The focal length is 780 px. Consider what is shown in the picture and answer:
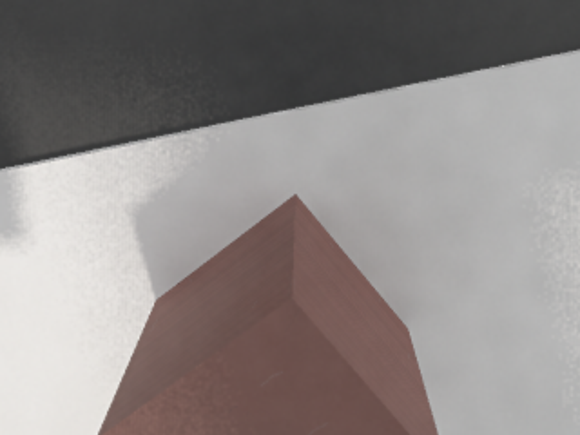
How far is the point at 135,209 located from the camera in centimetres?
14.3

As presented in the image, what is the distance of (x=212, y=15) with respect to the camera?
0.134 metres

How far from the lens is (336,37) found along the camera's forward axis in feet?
0.443

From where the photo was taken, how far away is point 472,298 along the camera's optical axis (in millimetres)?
147

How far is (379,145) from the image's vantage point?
13.8 centimetres

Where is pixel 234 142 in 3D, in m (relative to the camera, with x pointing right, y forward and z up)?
(-0.010, 0.138, 0.013)

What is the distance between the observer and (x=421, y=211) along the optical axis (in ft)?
0.465

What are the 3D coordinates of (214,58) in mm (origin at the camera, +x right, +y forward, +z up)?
(-13, 137, 28)

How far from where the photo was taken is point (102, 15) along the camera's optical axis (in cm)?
13.4

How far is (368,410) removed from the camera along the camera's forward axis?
10.3 centimetres

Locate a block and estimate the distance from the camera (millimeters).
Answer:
(276, 406), 103 millimeters
